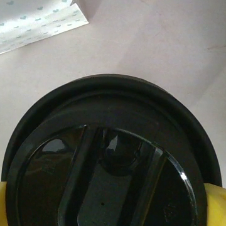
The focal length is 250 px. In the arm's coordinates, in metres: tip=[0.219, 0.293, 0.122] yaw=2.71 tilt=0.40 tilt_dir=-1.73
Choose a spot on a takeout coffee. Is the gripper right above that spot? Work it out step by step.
Takeout coffee: pixel (105, 191)
Spot straight below the gripper: (104, 197)
Error right in the image: about 0.002 m
Error up in the image: about 0.008 m
Image right, in the arm's axes = (cos(yaw), sin(yaw)) = (cos(2.71), sin(2.71)) = (-0.908, 0.418)
Image up, in the arm's axes = (-sin(yaw), cos(yaw)) = (-0.418, -0.908)
Move = error right * image right + error up * image up = 0.002 * (-0.908, 0.418) + 0.008 * (-0.418, -0.908) = (-0.005, -0.006) m
Goal = tip + move = (0.219, 0.293) + (-0.005, -0.006) = (0.214, 0.287) m
Distance to move = sqrt((-0.005)^2 + (-0.006)^2) = 0.008 m
Lined up (within 0.02 m)? 0.008 < 0.02, so yes
